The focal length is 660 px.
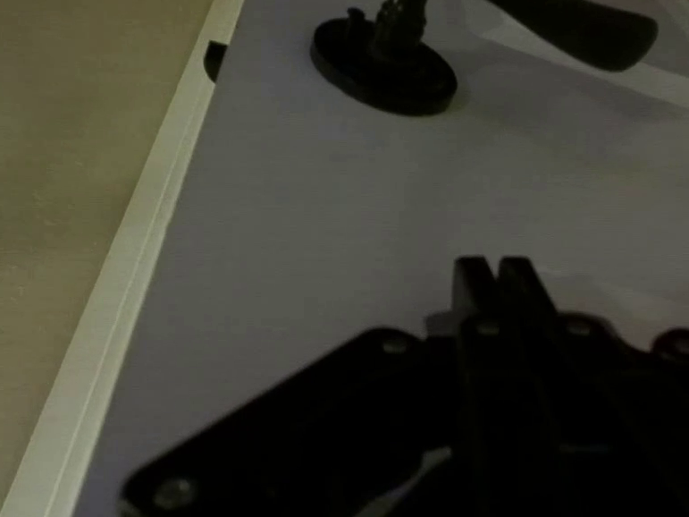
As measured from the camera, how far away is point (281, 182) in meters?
0.21

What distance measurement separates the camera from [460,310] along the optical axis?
0.488ft

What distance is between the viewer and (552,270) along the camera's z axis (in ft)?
0.71

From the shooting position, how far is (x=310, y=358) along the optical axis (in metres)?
0.17

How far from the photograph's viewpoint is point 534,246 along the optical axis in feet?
0.73

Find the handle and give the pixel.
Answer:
(384,72)

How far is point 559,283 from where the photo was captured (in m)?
0.21
